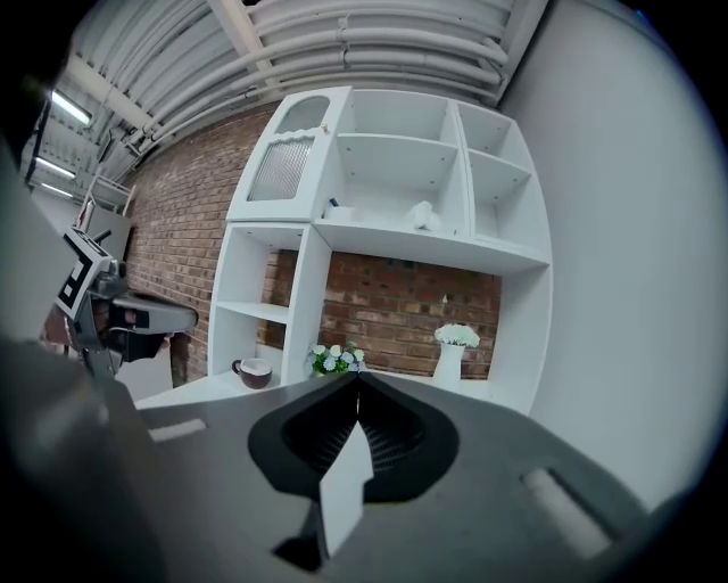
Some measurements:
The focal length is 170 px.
Q: Which of these two is further from the camera: the pack near (422, 214), the spot at (470, 294)?
A: the spot at (470, 294)
Q: Which of these two is further from the camera: the spot at (451, 289), the spot at (454, 355)?
A: the spot at (451, 289)
Q: Which of these two is further from the camera: the spot at (305, 272), the spot at (248, 273)?
A: the spot at (248, 273)
Q: What's the z-distance of the spot at (503, 397) from the camera, in inches?
A: 17.3 inches
Q: Range to the spot at (216, 292), in inches?
A: 16.5 inches
